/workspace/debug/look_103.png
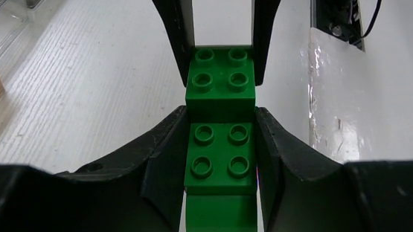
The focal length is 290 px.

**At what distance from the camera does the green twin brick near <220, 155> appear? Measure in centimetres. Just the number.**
12.9

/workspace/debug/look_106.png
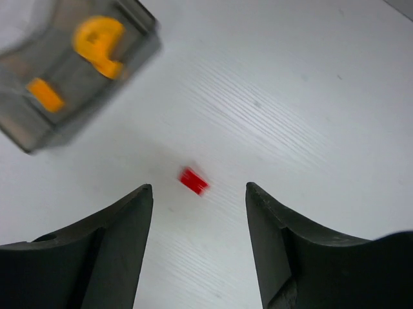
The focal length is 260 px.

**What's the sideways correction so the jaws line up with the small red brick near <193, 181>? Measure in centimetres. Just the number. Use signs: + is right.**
-1.0

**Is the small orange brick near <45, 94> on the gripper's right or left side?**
left

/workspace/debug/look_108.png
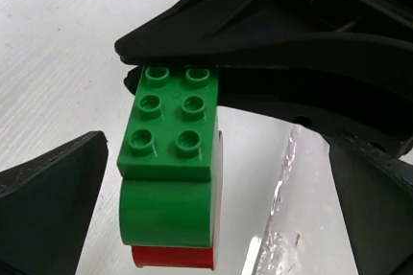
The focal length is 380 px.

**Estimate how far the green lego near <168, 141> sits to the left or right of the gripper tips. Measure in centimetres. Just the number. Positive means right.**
-1.5

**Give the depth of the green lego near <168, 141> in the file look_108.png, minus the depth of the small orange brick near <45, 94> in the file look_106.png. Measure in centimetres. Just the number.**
-14.1

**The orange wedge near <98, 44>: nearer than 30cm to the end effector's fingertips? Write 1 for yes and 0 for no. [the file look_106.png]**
1

